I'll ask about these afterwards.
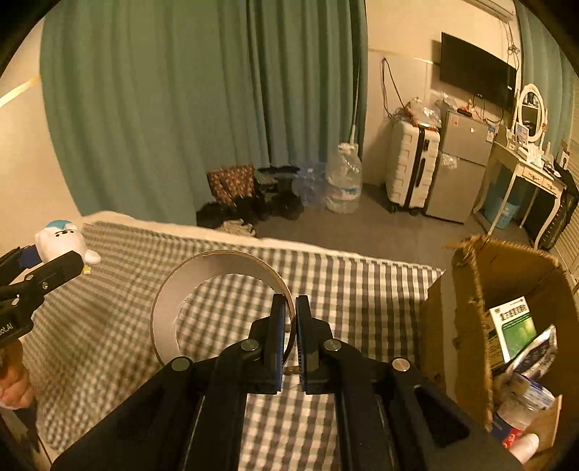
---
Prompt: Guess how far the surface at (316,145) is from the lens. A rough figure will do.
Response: 70 in

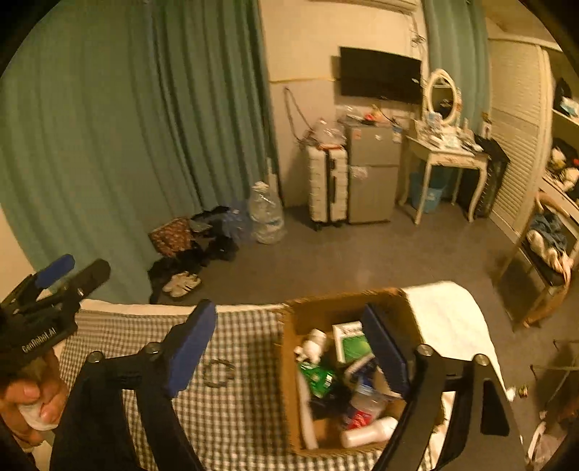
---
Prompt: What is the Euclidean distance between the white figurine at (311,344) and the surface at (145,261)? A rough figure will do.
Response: 56 in

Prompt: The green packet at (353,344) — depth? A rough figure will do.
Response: 15 in

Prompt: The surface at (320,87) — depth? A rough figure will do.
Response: 56 in

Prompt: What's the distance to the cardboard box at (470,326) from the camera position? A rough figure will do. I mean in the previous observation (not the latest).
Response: 5 in

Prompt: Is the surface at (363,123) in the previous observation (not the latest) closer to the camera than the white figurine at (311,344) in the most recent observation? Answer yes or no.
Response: no

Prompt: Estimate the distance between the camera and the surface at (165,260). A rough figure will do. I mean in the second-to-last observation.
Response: 15 in

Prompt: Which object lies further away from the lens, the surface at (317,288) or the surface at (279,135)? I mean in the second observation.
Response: the surface at (279,135)

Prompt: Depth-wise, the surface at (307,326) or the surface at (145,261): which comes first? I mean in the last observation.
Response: the surface at (307,326)

